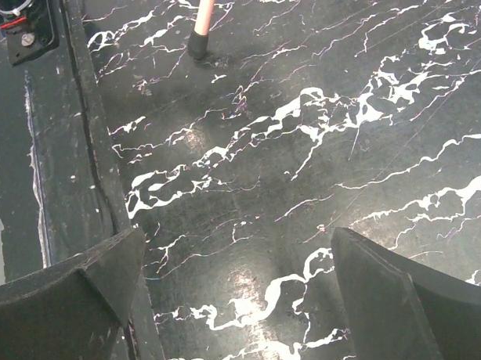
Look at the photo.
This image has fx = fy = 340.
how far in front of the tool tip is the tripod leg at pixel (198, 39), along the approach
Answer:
9.9in
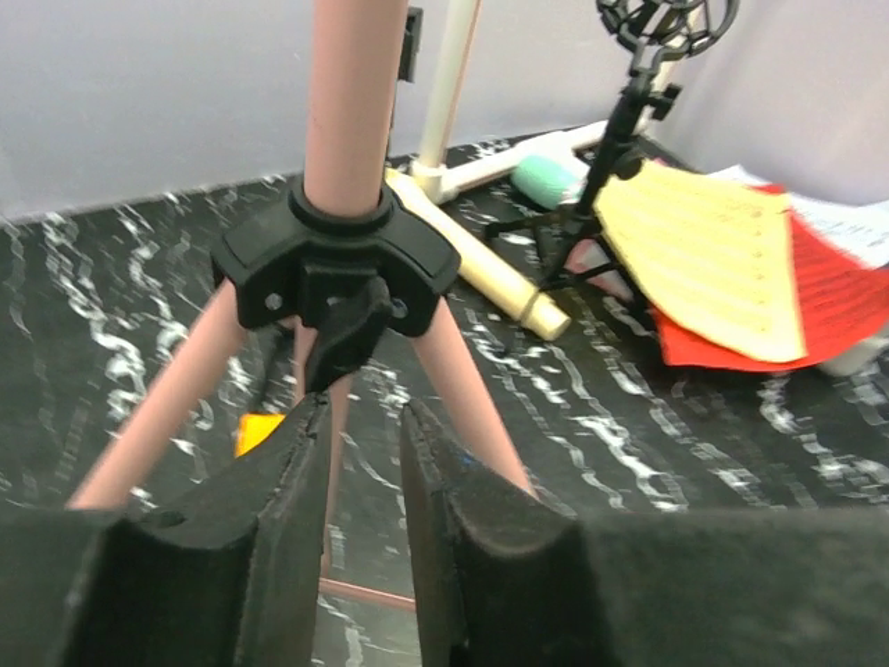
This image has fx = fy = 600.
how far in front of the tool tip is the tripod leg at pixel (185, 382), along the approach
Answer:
0.5in
